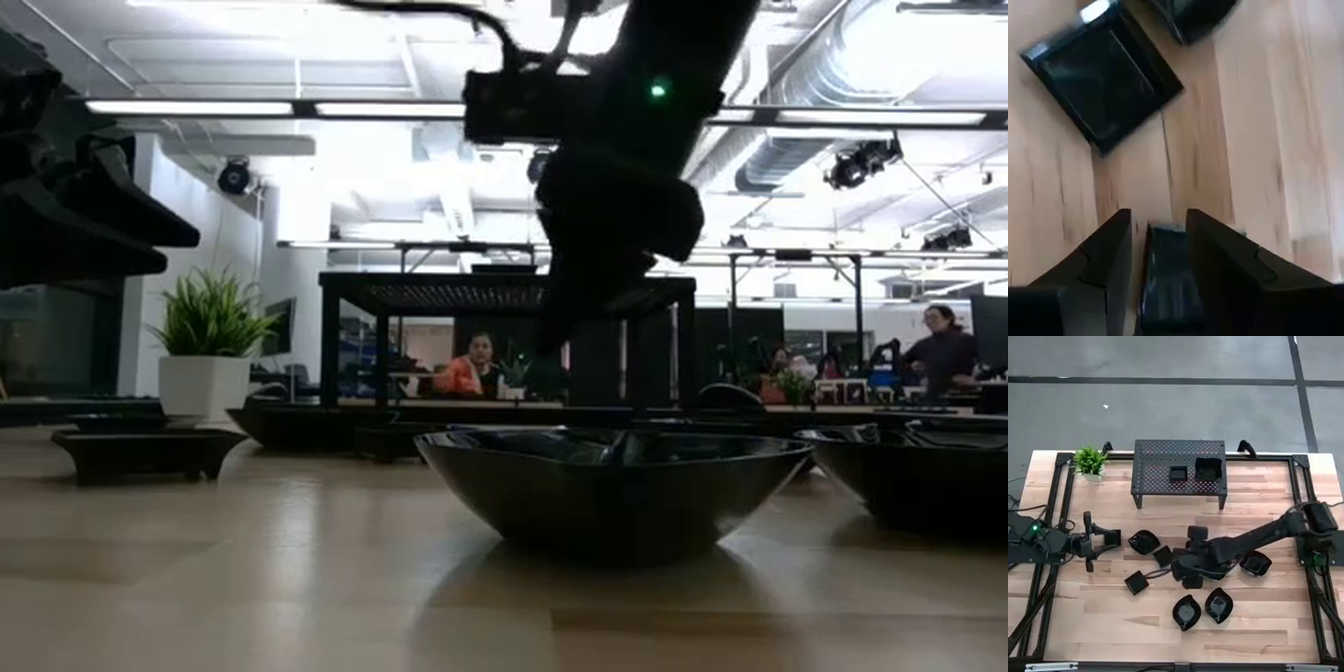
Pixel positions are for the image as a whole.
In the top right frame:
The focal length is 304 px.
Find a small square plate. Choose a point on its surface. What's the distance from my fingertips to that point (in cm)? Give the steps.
Where the fingertips would meet: pixel (1163, 221), depth: about 10.9 cm
Small square plate: pixel (1101, 84), depth: about 15.9 cm
Forward = object depth - fingertip depth = 15.9 - 10.9 = 5.0 cm
Right of the fingertips: about -2.7 cm
Down from the fingertips: about -6.3 cm
Straight-line distance = sqrt(forward^2 + right^2 + down^2) = sqrt(5.0^2 + (-2.7)^2 + (-6.3)^2) = 8.5 cm
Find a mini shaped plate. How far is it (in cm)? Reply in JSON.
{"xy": [1163, 271], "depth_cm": 16.1}
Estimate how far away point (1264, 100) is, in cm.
20.7
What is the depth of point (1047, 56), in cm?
14.8
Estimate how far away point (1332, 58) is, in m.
0.233
